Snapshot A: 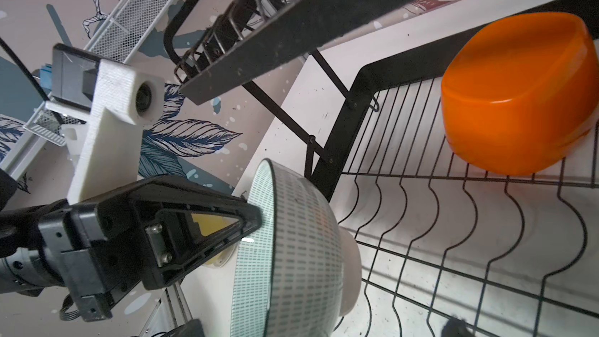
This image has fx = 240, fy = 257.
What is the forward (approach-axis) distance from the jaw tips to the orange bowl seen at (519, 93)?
12 centimeters.
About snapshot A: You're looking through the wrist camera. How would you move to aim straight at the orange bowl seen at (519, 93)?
Right 14 centimeters and up 7 centimeters.
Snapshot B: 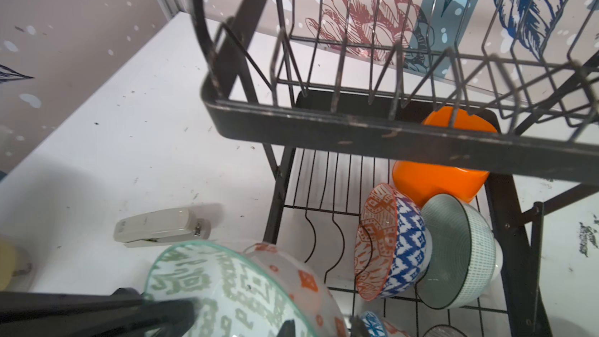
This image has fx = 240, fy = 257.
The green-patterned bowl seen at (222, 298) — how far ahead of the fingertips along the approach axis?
3 centimeters.
